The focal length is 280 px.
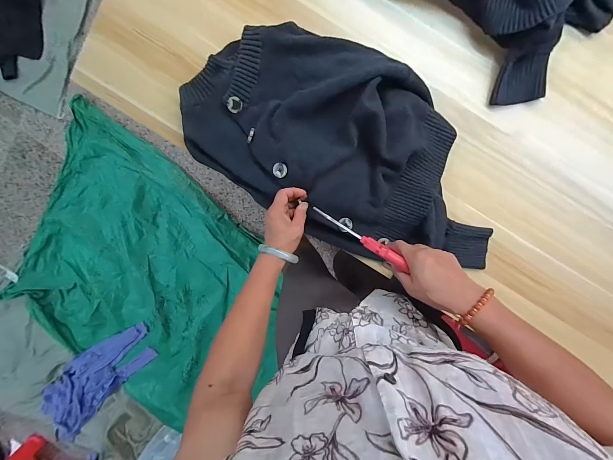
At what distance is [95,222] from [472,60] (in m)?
1.513

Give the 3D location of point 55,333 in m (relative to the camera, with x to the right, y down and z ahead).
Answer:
(-1.249, 0.515, 1.404)

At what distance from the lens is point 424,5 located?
0.482 m

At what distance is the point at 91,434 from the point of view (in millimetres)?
1414

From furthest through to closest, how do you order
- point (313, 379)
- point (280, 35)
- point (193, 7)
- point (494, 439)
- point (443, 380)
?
point (193, 7) > point (280, 35) > point (313, 379) > point (443, 380) > point (494, 439)

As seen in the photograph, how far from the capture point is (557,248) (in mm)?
542

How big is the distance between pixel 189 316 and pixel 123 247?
1.436 ft

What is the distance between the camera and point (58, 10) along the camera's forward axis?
1.201 meters

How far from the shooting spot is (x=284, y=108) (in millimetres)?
490

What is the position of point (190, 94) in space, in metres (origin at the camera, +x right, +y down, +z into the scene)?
(-0.207, -0.241, 0.505)

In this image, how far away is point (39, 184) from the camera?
52.75 inches

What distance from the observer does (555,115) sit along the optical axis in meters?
0.501

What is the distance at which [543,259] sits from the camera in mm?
531

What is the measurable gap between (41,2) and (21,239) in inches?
41.36

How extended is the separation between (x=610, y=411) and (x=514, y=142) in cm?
41.3

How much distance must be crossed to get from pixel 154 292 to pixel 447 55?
4.578 feet

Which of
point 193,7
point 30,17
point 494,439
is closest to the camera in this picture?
point 494,439

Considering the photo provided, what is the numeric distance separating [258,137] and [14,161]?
153.0 cm

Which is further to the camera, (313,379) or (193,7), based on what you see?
(193,7)

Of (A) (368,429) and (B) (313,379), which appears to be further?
(B) (313,379)

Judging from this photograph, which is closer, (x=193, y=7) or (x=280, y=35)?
(x=280, y=35)

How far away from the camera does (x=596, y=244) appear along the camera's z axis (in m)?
0.531

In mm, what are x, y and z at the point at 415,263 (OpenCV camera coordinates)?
(151, 46, 396)
